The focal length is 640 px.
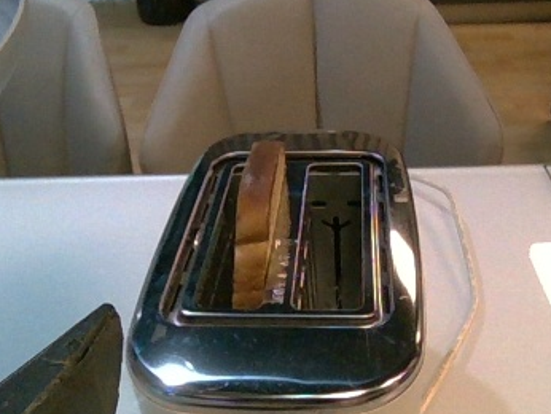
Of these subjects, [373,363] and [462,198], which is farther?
[462,198]

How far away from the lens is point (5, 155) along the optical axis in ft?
3.38

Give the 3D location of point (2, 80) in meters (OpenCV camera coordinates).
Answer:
(-0.104, -0.049, 0.249)

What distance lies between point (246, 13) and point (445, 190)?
395 millimetres

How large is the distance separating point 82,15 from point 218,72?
0.741 ft

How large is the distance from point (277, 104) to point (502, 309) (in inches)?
18.79

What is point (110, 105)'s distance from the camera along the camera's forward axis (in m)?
0.90

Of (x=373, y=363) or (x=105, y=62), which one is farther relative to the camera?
(x=105, y=62)

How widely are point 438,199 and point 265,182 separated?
40.5cm

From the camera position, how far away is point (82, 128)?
0.93 metres

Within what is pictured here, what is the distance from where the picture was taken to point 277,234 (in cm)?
37.4

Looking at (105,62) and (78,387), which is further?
(105,62)

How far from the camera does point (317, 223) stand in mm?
473

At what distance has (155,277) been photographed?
1.180 feet

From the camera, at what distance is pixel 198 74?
87.4 cm

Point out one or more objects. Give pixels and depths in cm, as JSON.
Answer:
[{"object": "bread", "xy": [261, 217], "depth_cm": 34.8}, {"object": "toaster", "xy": [274, 357], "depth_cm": 30.1}]

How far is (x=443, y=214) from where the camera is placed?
69.9 centimetres

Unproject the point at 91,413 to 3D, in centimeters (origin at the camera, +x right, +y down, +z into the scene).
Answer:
(-2.5, 2.9, 9.1)
